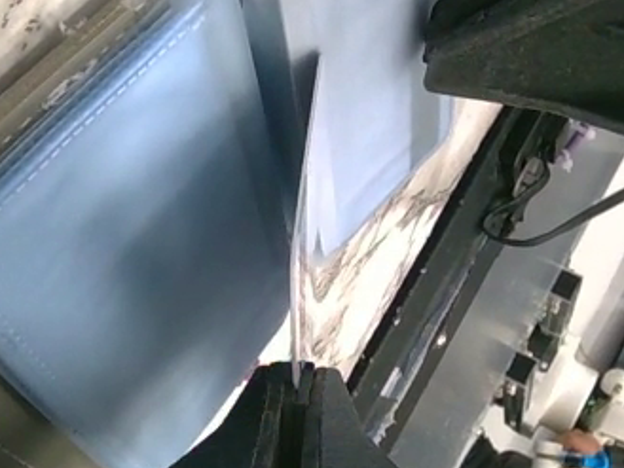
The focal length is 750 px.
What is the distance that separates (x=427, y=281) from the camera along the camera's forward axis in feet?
1.154

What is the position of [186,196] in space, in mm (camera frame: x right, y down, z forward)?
(-21, -6, 125)

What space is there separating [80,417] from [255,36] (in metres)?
0.072

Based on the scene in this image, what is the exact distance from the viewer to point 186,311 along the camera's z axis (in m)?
0.140

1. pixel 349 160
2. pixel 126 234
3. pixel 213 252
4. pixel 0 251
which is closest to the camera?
pixel 0 251

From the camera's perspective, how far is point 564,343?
1047 millimetres

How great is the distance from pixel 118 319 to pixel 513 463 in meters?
1.144

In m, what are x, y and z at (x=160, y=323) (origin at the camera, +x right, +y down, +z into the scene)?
(-0.027, 0.016, 0.134)

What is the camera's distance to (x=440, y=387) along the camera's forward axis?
1.597 feet

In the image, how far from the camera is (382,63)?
0.158m

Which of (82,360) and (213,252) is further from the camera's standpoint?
(213,252)

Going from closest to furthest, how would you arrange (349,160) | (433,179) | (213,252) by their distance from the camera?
1. (213,252)
2. (349,160)
3. (433,179)

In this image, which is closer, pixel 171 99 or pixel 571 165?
pixel 171 99

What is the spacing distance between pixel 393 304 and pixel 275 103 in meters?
0.208

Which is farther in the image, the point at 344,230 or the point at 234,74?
the point at 344,230

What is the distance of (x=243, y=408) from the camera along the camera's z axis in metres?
0.114

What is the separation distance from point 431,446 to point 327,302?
14.42 inches

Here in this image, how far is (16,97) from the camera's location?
0.102 meters

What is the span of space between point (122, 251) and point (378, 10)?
0.069m

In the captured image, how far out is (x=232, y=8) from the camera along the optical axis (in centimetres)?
11.8

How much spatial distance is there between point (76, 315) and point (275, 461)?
4.0 centimetres

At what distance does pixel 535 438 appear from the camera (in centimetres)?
110.5

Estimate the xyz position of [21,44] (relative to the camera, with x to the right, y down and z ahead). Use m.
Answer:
(-0.038, -0.025, 0.100)
